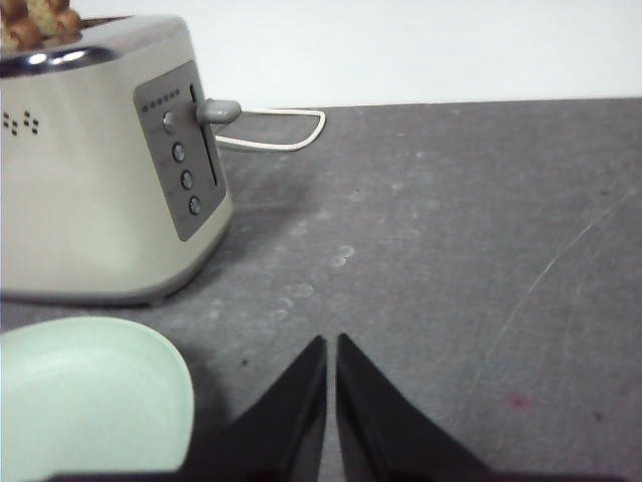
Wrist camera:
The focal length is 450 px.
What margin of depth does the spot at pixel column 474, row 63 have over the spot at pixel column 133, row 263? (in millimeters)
340 mm
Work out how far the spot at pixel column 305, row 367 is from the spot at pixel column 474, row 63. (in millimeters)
657 mm
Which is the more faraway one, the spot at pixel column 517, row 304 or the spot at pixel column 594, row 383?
The spot at pixel column 517, row 304
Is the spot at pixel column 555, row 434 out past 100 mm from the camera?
Yes
